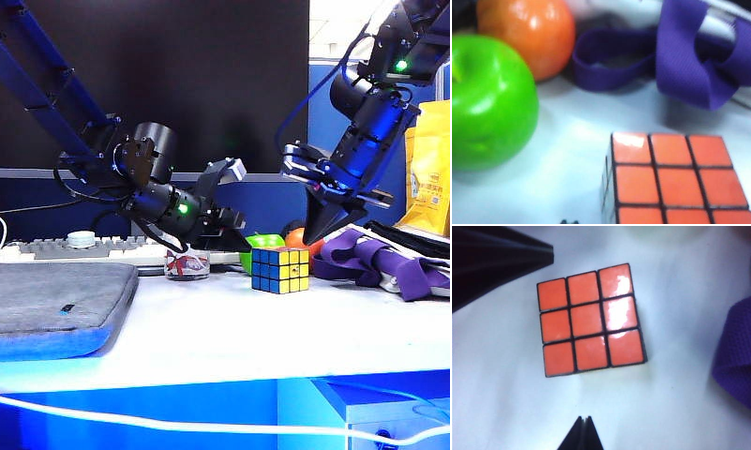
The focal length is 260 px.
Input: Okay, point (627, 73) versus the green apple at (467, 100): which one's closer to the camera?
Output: The green apple at (467, 100).
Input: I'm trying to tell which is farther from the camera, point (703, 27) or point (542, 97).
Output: Point (542, 97).
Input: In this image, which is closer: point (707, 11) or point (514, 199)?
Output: Point (514, 199).
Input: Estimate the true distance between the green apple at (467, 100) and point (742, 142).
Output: 193 millimetres.
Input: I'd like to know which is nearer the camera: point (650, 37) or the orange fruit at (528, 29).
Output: The orange fruit at (528, 29).
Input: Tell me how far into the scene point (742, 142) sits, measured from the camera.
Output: 203 millimetres.
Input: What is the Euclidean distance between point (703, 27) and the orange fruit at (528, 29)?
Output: 126 millimetres.
